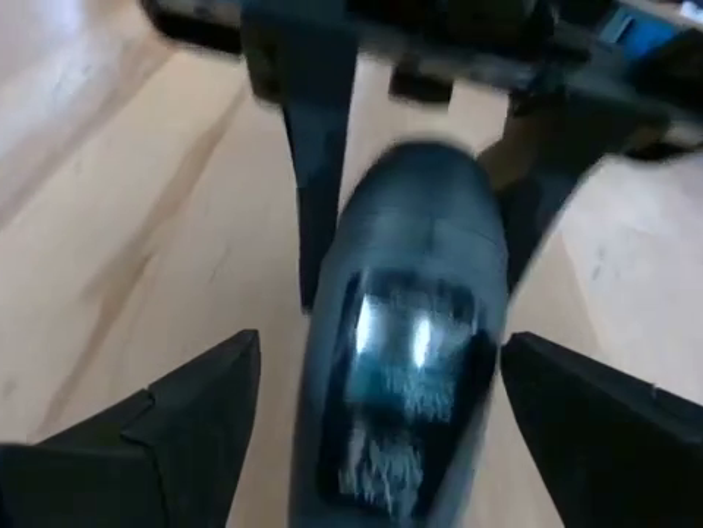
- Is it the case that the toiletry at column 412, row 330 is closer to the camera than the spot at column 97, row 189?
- yes
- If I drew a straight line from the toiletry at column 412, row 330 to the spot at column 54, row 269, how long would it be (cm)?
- About 11.8 centimeters apart.
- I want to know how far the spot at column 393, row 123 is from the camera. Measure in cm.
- It's roughly 29.9 centimeters from the lens.
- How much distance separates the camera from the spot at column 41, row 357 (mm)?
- About 127 millimeters from the camera.
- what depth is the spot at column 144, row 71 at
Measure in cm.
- Close to 24.7 centimeters.
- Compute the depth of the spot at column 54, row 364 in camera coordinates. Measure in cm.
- 12.7 centimeters.
